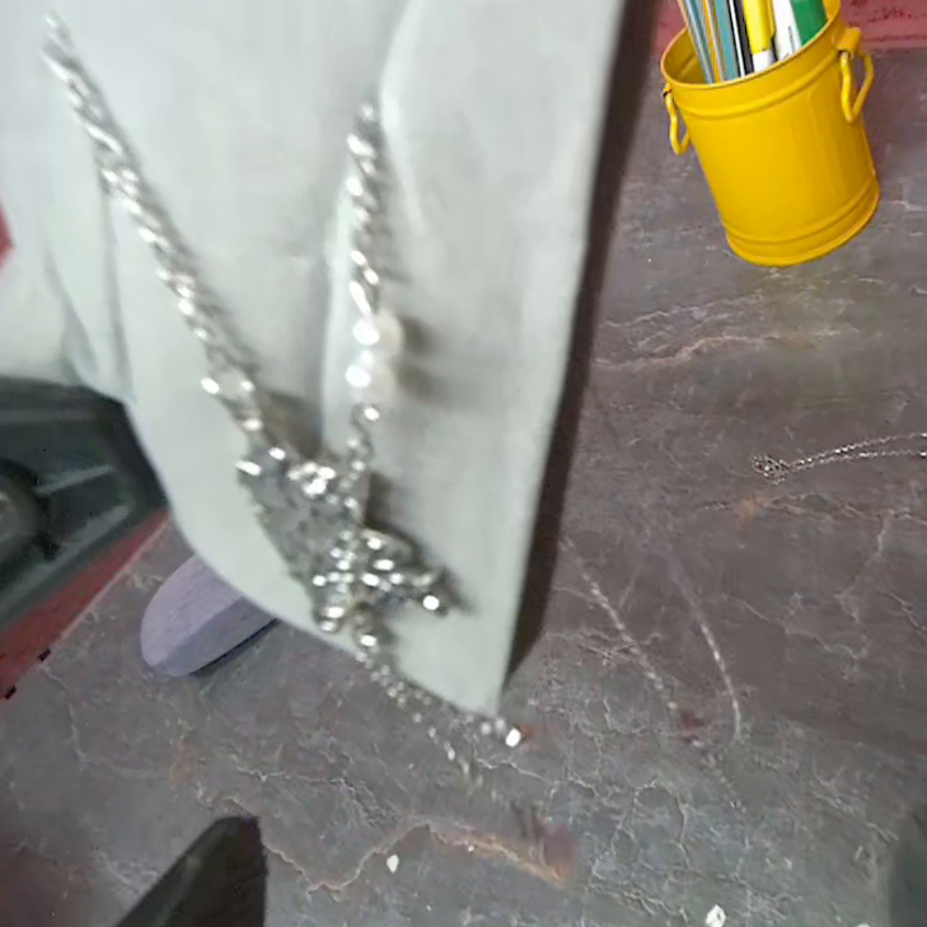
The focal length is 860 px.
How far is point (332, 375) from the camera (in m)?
0.079
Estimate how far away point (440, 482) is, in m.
0.080
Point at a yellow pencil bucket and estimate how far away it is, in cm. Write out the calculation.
Pixel: (777, 130)
Edges: (701, 162), (863, 103)
Span in the image = √((863 - 701)² + (162 - 103)²) = 172 px
Physical span ≈ 8.6 cm
Distance from the camera = focal length × physical span / span in the image = 860 × 8.6 / 172 = 43.0 cm
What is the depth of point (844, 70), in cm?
43.0
